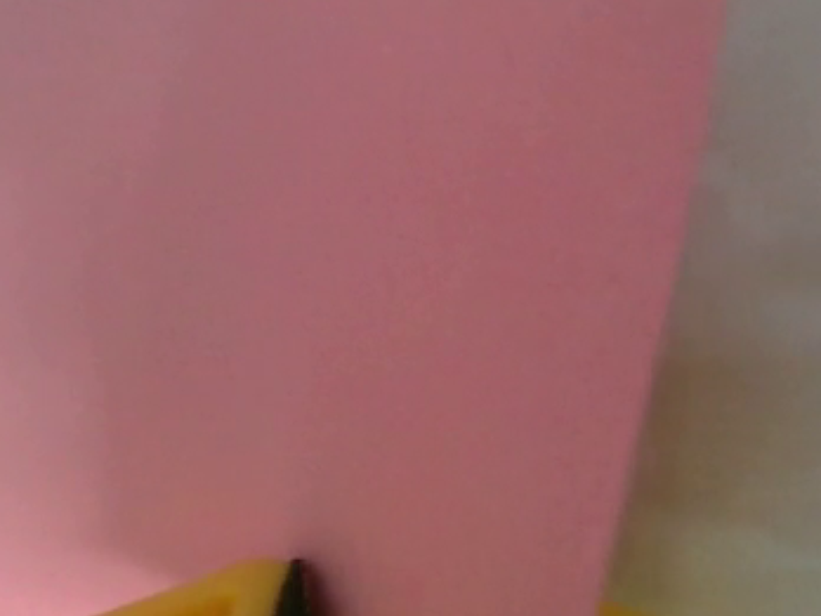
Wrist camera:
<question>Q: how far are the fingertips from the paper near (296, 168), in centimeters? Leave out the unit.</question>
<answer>4.5</answer>
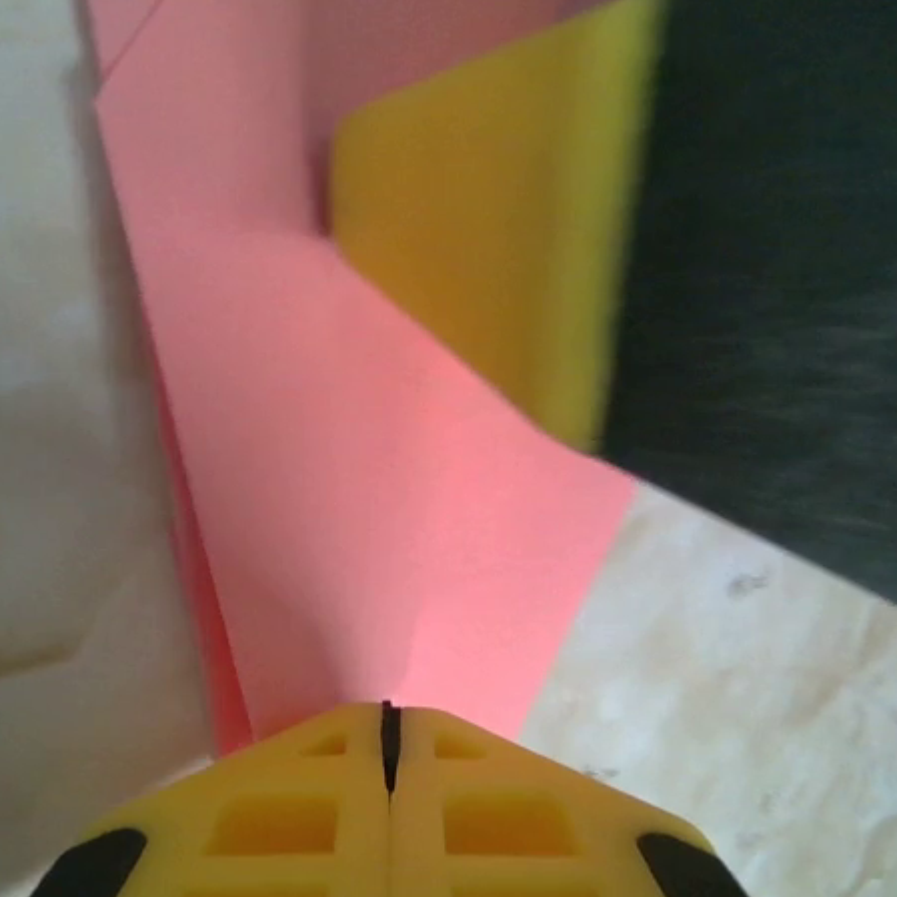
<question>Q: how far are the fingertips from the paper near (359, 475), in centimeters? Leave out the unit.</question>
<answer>3.4</answer>
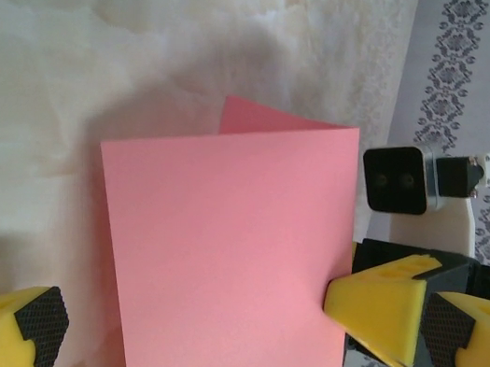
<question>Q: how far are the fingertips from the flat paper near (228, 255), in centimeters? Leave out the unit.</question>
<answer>3.3</answer>
